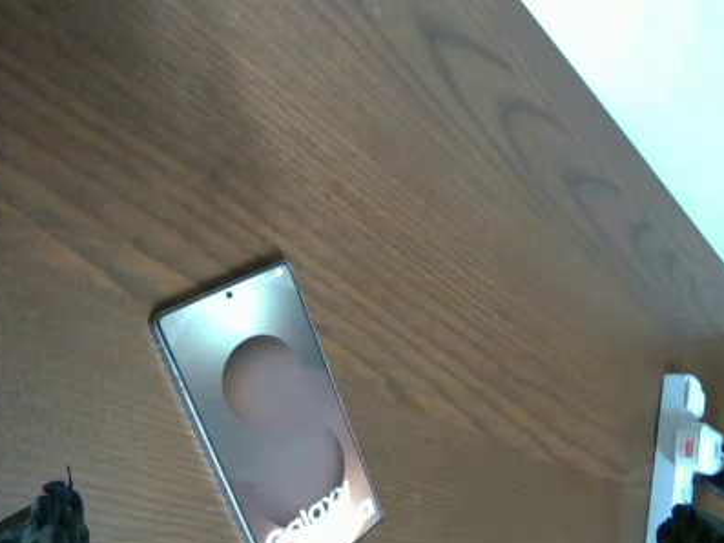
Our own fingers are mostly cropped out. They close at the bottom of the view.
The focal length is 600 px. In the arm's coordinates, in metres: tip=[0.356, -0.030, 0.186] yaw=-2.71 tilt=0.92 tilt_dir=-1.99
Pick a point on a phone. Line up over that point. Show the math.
Phone: at (237, 338)
Spot straight below the gripper: (37, 443)
Gap right in the image ≈ 0.082 m
Gap up in the image ≈ 0.046 m
Image right, in the arm's axes = (cos(yaw), sin(yaw)) = (cos(-2.71), sin(-2.71)) = (-0.908, -0.418)
Image up, in the arm's axes = (-sin(yaw), cos(yaw)) = (0.418, -0.908)
Move = gap right × image right + gap up × image up = 0.082 × (-0.908, -0.418) + 0.046 × (0.418, -0.908) = (-0.055, -0.076) m
Goal = tip + move = (0.356, -0.030) + (-0.055, -0.076) = (0.301, -0.106) m
Distance to move = √((-0.055)² + (-0.076)²) = 0.094 m
Lined up to begin with (within 0.02 m)? 0.094 ≥ 0.02, so no
